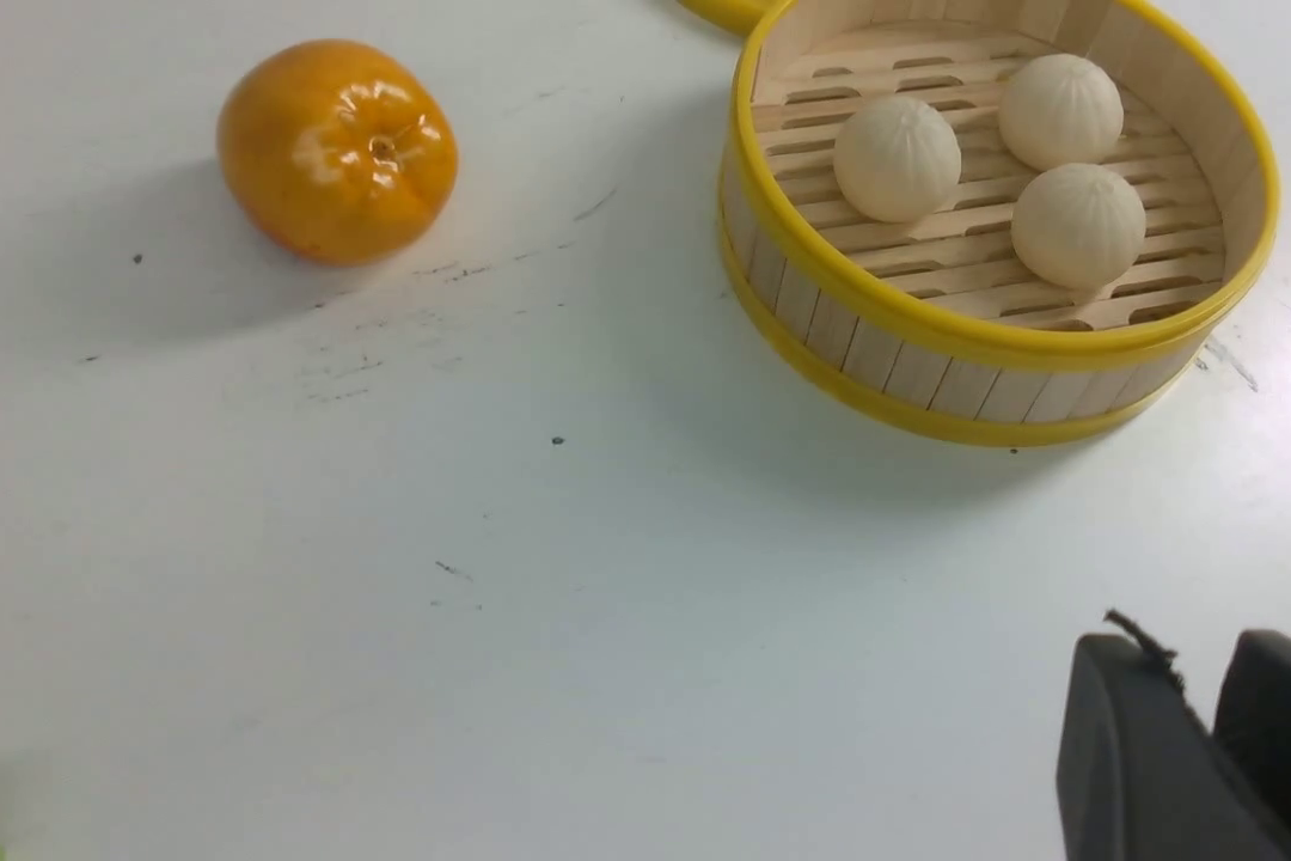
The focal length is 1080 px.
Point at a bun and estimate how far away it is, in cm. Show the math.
Pixel: (895, 159)
Opposite edges: (841, 191), (952, 128)
Size in pixels = √((952 - 841)² + (191 - 128)²) = 128 px
True size ≈ 4.8 cm
Depth = focal length × true size / size in pixels = 1080 × 4.8 / 128 = 40.5 cm
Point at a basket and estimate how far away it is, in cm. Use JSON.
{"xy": [986, 346], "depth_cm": 36.3}
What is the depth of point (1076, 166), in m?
0.399
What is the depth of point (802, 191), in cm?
42.5
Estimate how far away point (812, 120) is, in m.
0.455
